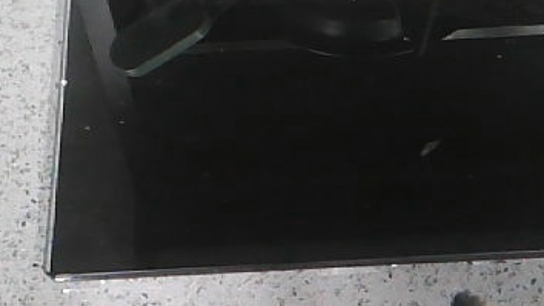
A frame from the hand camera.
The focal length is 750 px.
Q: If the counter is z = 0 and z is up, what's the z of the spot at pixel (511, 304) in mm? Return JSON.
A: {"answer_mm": 0}
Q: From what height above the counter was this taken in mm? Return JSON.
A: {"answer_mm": 261}
